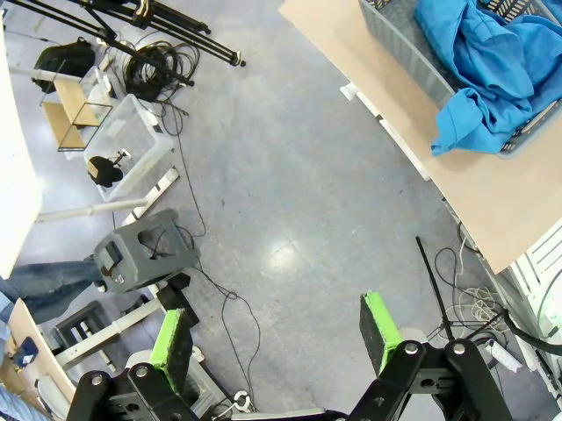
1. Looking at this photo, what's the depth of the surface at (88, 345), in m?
approximately 1.159 m
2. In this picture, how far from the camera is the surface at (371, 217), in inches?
approximately 52.8 in
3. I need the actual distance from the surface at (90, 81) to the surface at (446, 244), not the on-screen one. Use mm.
approximately 2186 mm
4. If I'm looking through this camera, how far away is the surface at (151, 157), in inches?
approximately 61.0 in
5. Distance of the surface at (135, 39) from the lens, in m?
approximately 1.626 m
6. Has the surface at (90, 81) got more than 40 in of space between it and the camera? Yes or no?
yes
